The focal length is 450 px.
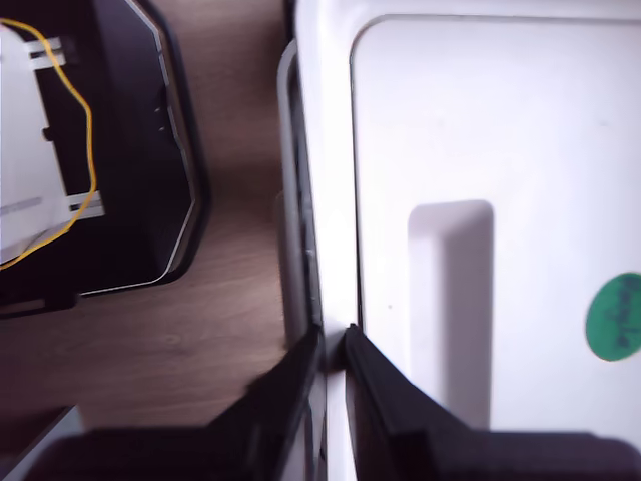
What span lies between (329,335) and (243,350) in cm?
85.0

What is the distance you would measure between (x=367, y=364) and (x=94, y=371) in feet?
3.251

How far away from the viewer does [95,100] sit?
0.712 m

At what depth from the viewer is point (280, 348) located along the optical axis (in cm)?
93.3

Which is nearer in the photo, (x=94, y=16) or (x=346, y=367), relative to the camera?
(x=346, y=367)

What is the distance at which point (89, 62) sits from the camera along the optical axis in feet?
2.301

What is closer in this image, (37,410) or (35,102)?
(35,102)

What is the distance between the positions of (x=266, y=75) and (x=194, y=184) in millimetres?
241

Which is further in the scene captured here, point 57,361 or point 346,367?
point 57,361

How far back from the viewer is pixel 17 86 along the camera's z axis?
659 millimetres

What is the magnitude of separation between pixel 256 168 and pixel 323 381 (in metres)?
0.781

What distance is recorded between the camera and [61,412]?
3.116ft

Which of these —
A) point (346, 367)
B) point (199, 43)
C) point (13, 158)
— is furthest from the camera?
point (199, 43)

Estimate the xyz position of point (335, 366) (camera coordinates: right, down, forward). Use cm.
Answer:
(0.2, 3.5, 12.6)

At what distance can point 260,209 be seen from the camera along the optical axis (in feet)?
2.878

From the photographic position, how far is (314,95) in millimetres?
115

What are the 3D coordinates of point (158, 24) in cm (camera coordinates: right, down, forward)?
(-28.5, -36.8, 77.9)

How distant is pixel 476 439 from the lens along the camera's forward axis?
56 millimetres

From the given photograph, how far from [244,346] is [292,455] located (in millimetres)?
886

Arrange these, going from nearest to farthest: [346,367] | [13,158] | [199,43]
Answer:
[346,367], [13,158], [199,43]

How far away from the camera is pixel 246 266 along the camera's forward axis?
897mm

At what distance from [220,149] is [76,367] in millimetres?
534

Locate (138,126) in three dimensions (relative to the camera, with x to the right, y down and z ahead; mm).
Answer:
(-298, -181, 727)
